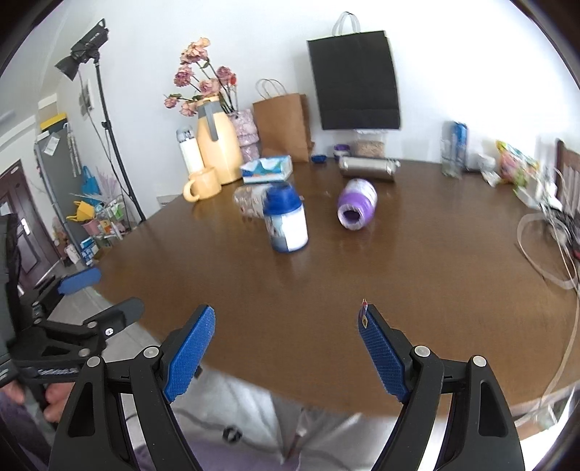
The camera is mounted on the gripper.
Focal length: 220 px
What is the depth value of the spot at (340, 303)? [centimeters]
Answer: about 26.0 cm
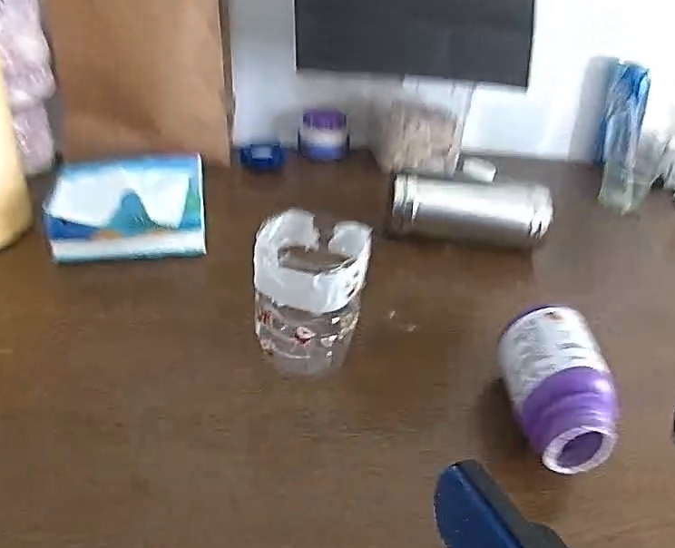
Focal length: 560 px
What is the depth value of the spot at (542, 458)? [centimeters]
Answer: about 29.6 cm
